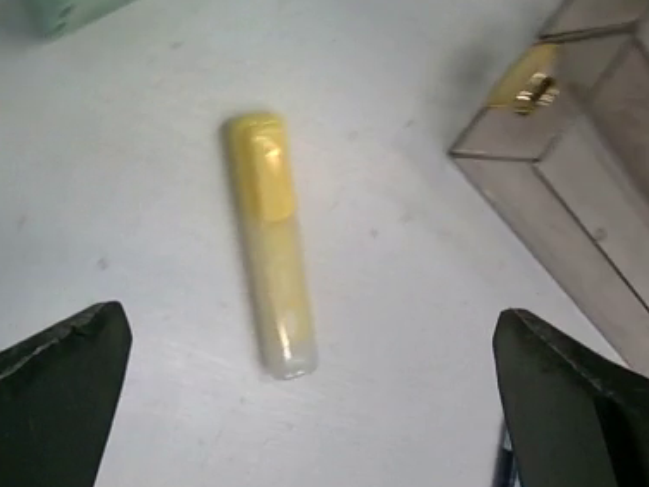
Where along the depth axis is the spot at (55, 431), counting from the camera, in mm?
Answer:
approx. 113 mm
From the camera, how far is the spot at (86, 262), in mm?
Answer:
approx. 270 mm
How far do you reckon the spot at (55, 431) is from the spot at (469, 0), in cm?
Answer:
approx. 28 cm
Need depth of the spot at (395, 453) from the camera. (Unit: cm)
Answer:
approx. 35 cm
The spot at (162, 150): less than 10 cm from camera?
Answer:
nope
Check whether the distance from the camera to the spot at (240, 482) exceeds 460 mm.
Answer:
nope
